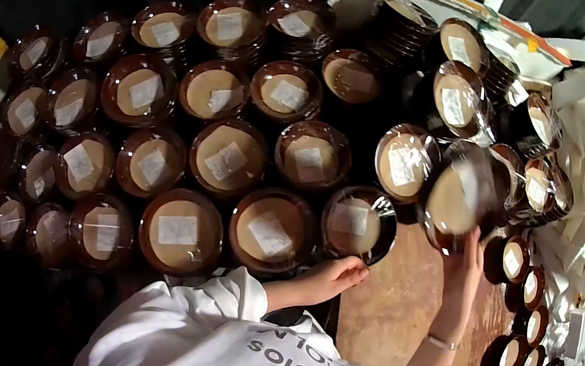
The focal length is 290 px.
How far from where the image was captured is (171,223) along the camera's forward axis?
0.479 metres

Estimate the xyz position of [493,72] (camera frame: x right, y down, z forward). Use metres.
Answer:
(0.502, -0.258, 0.552)

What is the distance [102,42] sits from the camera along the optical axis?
497mm

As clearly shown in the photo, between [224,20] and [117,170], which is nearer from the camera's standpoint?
[117,170]

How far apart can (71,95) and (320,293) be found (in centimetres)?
59.5

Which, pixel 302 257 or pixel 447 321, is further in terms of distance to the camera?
pixel 302 257

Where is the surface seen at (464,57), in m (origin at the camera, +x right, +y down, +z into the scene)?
(0.409, -0.281, 0.547)

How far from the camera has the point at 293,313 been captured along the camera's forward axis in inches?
18.48

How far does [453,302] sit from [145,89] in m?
0.629

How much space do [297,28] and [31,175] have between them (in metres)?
0.692

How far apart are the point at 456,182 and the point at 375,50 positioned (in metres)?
0.383

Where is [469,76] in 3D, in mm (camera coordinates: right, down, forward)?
(358, -202, 474)

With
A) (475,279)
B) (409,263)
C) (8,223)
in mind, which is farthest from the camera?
(409,263)

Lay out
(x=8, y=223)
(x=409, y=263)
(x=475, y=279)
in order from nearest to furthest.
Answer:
(x=475, y=279) → (x=8, y=223) → (x=409, y=263)

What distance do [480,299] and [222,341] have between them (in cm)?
82.0

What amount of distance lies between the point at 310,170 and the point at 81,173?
1.548ft

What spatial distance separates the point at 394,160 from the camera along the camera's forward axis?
0.552 meters

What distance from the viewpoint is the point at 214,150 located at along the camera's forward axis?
53.5 cm

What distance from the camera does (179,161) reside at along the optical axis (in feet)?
1.639

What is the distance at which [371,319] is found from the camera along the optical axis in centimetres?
66.1

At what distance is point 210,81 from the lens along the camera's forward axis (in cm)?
56.9

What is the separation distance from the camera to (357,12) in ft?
2.032
